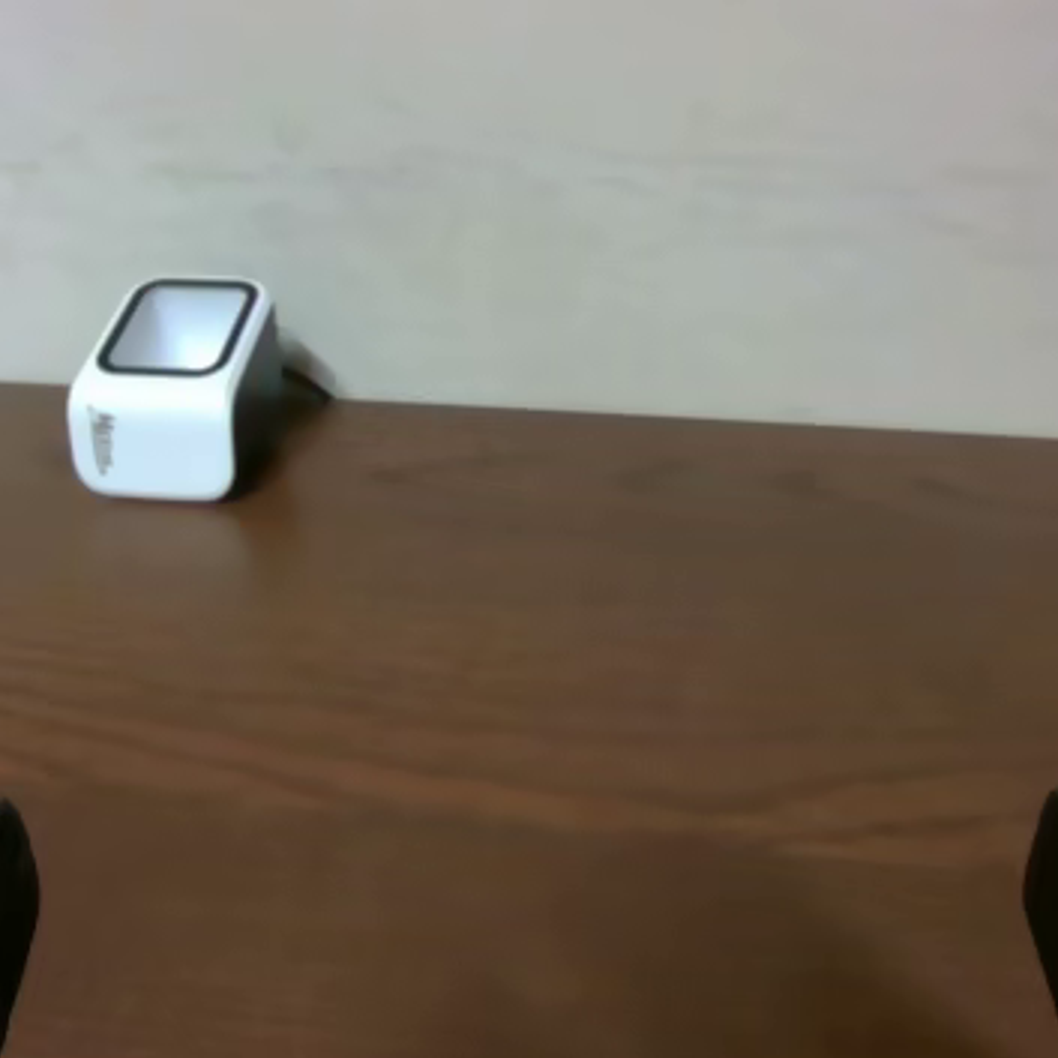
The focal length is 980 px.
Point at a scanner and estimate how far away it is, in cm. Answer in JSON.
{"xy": [184, 394], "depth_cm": 47.3}
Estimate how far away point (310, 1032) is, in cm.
25.3
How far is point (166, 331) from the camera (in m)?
0.517
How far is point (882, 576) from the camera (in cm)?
43.7
